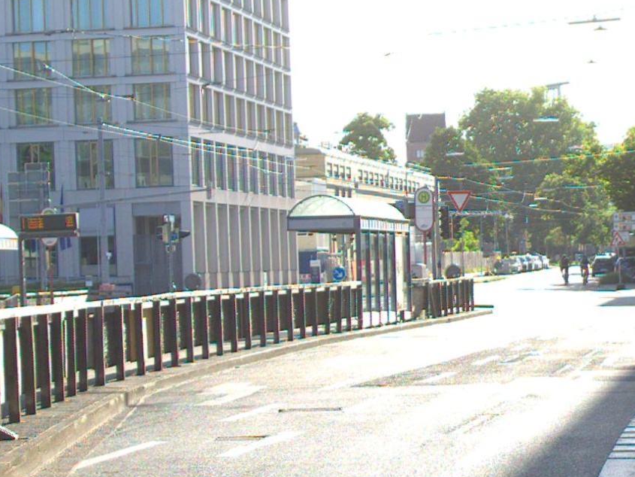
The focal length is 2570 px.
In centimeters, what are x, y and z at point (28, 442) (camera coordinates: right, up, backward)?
(-216, -151, -1933)

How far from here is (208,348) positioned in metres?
38.5

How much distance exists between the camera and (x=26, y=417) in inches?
873

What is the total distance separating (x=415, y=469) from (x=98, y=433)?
4892mm

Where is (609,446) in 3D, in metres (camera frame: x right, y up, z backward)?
(2.25, -1.59, -19.72)

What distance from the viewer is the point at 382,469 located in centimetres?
1835

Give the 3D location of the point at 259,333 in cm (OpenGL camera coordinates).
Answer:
(-96, -157, -4286)

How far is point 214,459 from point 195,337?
17.7 metres

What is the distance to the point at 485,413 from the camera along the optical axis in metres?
24.4

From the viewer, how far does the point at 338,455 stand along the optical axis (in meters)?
19.4

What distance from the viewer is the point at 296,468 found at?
60.8 feet

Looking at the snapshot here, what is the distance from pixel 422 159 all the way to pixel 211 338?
28727 millimetres

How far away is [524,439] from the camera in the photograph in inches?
813

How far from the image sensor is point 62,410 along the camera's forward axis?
2395cm

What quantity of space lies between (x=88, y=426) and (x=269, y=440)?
167 cm

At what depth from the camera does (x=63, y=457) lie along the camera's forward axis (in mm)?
19450
